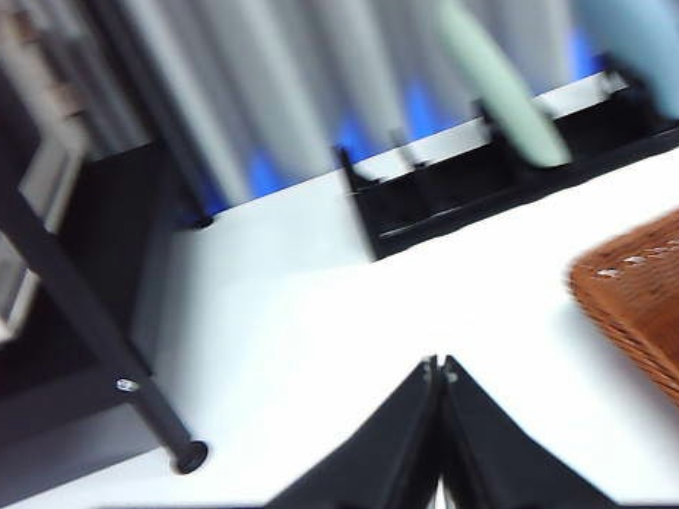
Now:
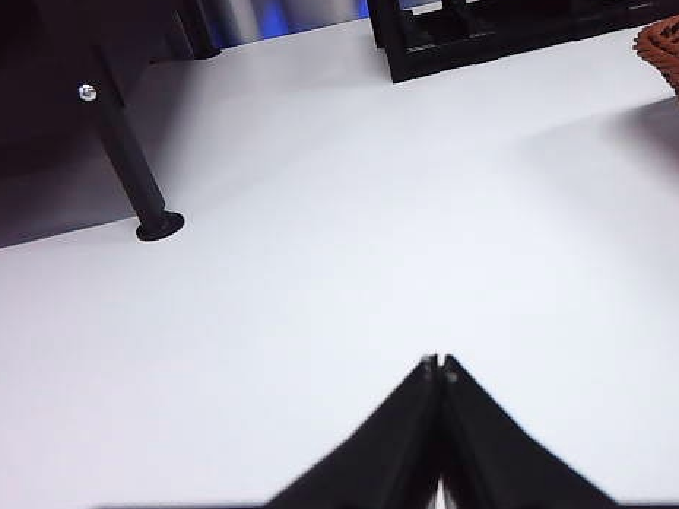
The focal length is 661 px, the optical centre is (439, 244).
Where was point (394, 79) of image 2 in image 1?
[373, 257]
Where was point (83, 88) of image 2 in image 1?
[120, 381]
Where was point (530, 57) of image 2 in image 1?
[487, 226]
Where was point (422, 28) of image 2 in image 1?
[392, 200]
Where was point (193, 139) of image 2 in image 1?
[204, 337]
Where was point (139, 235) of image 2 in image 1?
[173, 466]
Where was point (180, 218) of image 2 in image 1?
[205, 447]
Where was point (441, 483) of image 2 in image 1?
on the gripper
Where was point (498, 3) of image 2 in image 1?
[456, 164]
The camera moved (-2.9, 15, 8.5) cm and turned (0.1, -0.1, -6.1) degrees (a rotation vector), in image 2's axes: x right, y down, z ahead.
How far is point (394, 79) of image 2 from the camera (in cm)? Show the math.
Same point in image 1: (373, 257)
Lens distortion: small
With the camera's turn undone = (373, 257) rotated by (-0.1, 0.1, 6.1) degrees = (373, 251)
Parallax in y = 251 - 79 = 172 px
Pixels from centre = 251 - 244 = 7 px
Depth = (focal length * move down - pixels from centre * move ahead) / parallax = (661 * 15 - 7 * 8.5) / 172 = (9915 - 59.5) / 172 = 9855.5 / 172 = 57.3 cm
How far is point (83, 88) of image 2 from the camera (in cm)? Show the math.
Same point in image 1: (120, 381)
Lens distortion: small
With the camera's turn undone = (120, 381) rotated by (-0.1, 0.1, 6.1) degrees = (109, 347)
Parallax in y = 347 - 88 = 259 px
Pixels from centre = 347 - 244 = 103 px
Depth = (focal length * move down - pixels from centre * move ahead) / parallax = (661 * 15 - 103 * 8.5) / 259 = (9915 - 875.5) / 259 = 9039.5 / 259 = 34.9 cm
